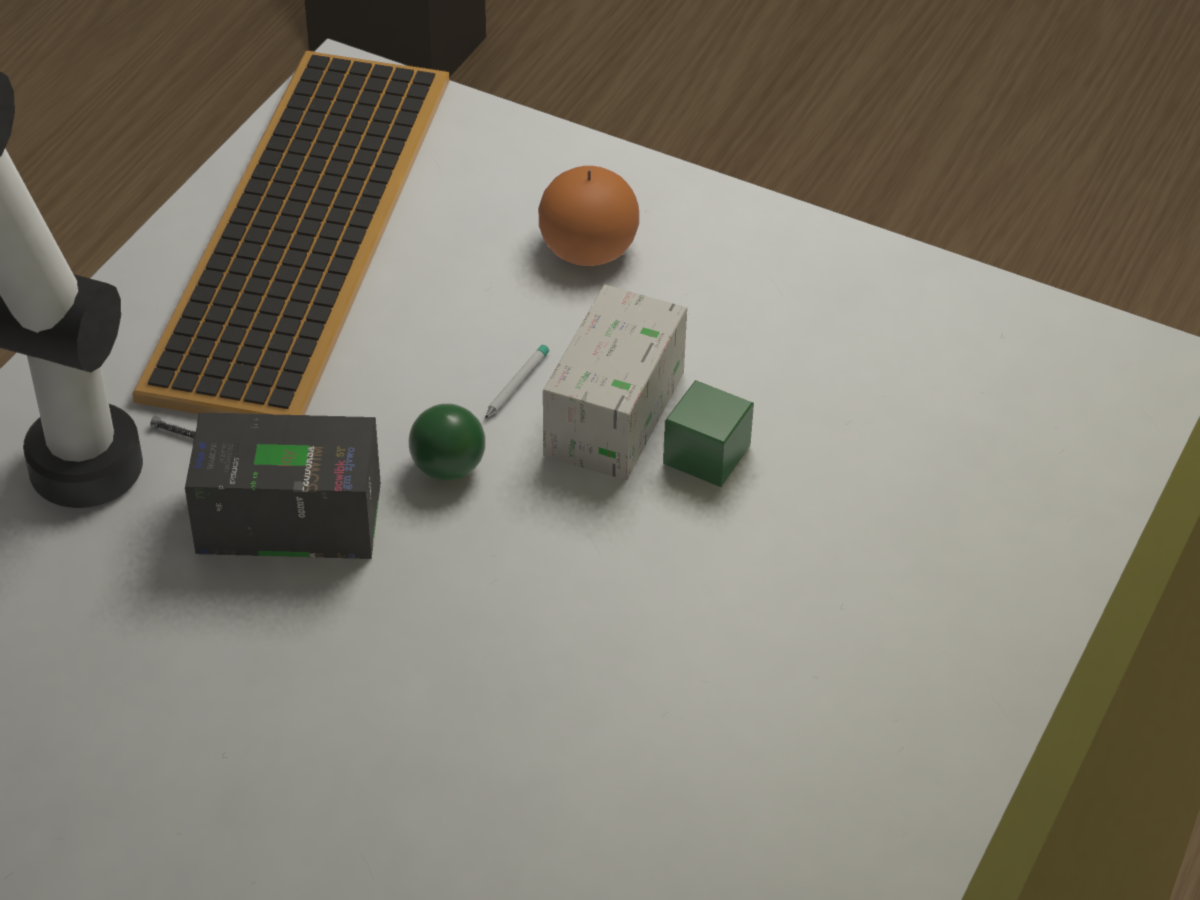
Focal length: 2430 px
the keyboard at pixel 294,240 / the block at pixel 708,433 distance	0.40 metres
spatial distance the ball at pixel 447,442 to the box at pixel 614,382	0.13 metres
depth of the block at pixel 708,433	1.76 metres
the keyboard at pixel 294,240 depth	1.95 metres
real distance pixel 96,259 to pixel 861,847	1.94 metres
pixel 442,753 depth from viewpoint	1.62 metres
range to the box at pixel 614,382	1.77 metres
